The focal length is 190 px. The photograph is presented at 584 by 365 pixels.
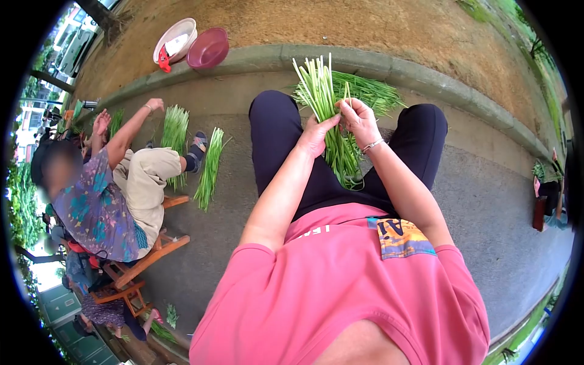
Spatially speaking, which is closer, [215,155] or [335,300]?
[335,300]

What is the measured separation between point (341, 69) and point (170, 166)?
86.0 cm

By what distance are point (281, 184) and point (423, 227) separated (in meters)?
0.28

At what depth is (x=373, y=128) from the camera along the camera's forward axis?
0.32 m

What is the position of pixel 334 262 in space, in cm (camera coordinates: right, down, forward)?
(5.1, 9.8, 21.9)

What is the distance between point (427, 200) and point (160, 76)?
57.83 inches

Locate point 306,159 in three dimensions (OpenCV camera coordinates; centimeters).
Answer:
(2.6, -5.2, 38.5)

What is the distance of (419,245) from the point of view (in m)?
0.20

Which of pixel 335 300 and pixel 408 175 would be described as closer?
pixel 335 300

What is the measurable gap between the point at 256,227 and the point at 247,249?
0.05m

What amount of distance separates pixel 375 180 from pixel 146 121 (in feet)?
4.75

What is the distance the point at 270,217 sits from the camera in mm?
331

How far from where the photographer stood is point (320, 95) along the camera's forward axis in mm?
348

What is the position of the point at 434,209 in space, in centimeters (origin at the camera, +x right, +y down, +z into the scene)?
(26.5, 4.5, 27.6)

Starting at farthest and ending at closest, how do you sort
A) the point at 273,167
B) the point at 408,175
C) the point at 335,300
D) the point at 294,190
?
the point at 273,167, the point at 294,190, the point at 408,175, the point at 335,300

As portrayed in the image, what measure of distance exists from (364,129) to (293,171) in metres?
0.16

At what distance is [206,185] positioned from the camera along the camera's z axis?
92.7 cm

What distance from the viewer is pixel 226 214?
3.074 feet

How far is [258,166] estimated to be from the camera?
1.480 ft

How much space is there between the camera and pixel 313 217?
1.198ft

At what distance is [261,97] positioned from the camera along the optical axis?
43.4 centimetres

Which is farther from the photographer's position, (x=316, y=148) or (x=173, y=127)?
(x=173, y=127)

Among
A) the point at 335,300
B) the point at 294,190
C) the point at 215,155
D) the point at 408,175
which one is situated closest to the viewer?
the point at 335,300
